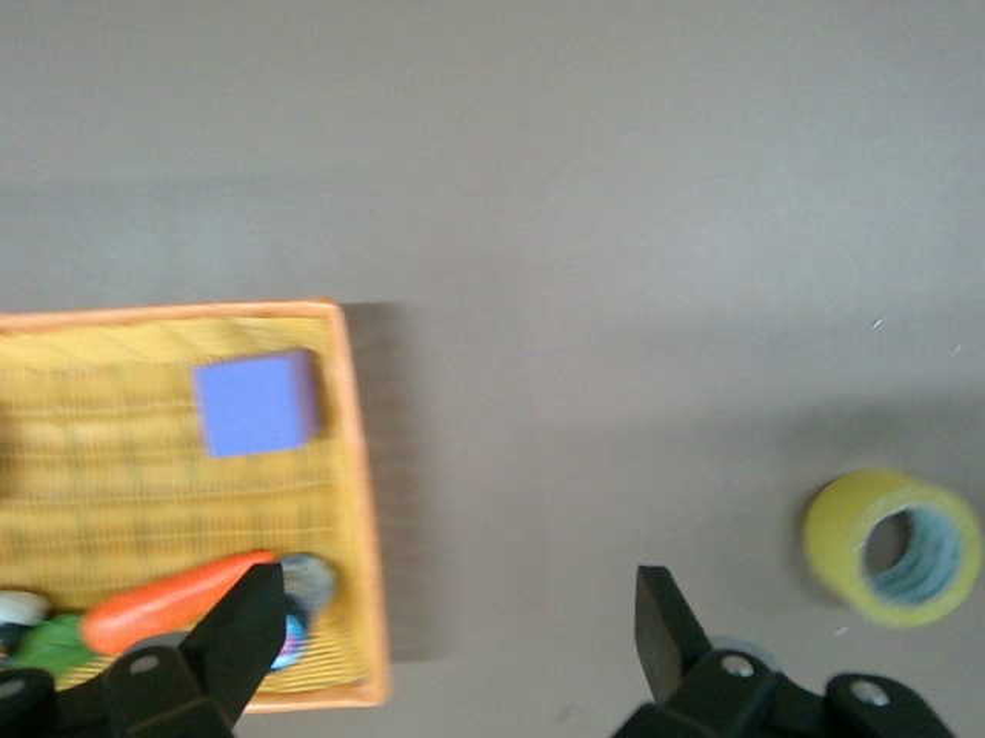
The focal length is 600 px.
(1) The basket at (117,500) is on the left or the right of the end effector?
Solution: Left.
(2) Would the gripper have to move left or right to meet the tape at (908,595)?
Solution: Right.
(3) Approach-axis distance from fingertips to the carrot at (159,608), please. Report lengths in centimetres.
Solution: ~25.4cm.
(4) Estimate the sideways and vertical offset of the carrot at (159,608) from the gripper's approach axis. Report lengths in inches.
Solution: 9.3in left; 5.1in down.
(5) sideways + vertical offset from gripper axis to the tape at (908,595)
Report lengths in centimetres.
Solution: 32.2cm right; 13.0cm down.
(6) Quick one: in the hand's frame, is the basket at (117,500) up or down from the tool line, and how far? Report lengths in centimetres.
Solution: 5.8cm down.
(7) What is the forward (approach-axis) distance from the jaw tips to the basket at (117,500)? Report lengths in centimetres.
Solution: ~28.2cm.
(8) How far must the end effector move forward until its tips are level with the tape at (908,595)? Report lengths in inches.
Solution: ~10.8in.
